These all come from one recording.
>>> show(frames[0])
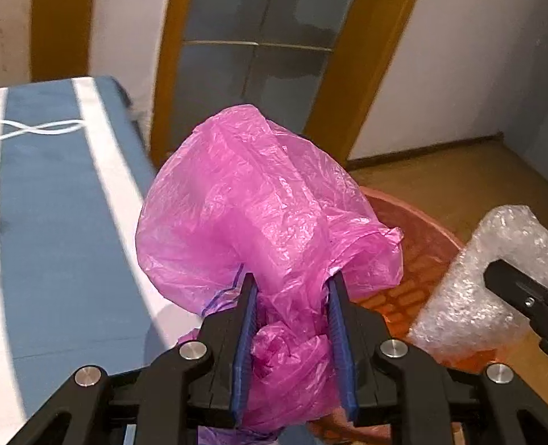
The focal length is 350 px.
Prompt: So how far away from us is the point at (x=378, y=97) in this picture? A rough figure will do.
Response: 158 cm

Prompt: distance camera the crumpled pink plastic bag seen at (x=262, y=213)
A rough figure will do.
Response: 11 cm

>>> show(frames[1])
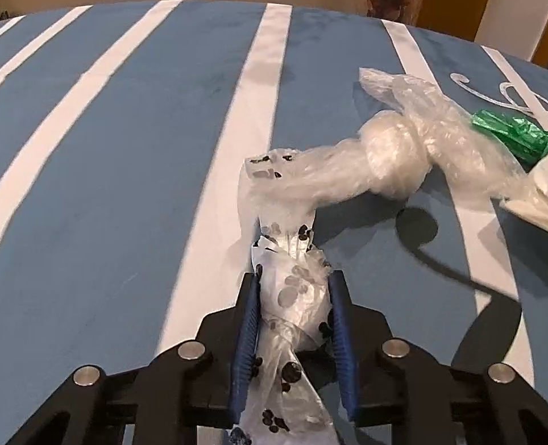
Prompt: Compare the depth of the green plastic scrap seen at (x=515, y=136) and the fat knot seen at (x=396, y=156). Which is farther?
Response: the green plastic scrap

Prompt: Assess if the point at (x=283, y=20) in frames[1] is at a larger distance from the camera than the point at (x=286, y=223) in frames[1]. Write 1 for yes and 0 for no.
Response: 1

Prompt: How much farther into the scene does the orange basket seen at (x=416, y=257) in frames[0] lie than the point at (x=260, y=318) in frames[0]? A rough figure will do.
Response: 30 cm

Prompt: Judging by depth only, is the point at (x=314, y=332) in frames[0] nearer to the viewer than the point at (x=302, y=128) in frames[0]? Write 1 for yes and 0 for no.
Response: 1

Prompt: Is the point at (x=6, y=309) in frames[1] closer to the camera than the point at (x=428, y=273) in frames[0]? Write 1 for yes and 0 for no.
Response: 1

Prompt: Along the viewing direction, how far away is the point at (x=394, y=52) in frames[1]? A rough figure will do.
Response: 28 cm

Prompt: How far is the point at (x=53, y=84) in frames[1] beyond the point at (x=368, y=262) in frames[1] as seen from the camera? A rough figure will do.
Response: 8 cm

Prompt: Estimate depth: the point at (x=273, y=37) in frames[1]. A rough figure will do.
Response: 28 cm

